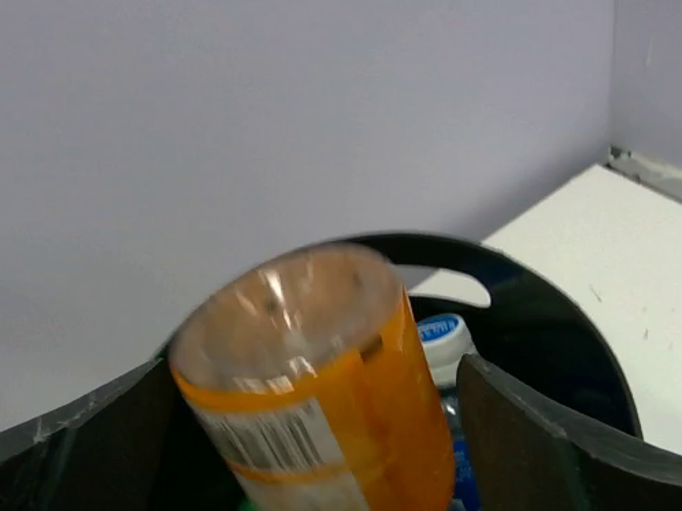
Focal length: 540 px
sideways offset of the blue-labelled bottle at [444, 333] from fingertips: right by 0.058 m
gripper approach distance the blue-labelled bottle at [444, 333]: 0.071 m
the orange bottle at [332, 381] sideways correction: right by 0.005 m
